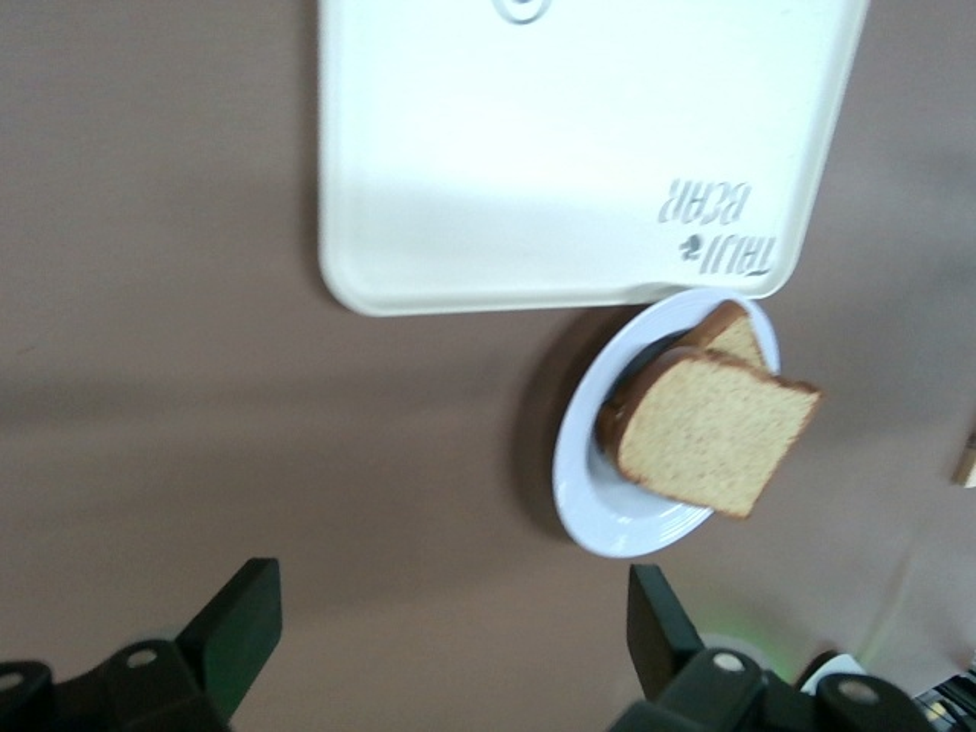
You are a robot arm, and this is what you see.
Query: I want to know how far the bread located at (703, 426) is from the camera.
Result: 40.3 centimeters.
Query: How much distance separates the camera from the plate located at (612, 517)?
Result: 45.5 centimeters.
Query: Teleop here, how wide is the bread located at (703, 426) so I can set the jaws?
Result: 13.5 centimeters.
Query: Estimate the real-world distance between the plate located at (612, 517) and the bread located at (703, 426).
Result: 10.5 centimeters.
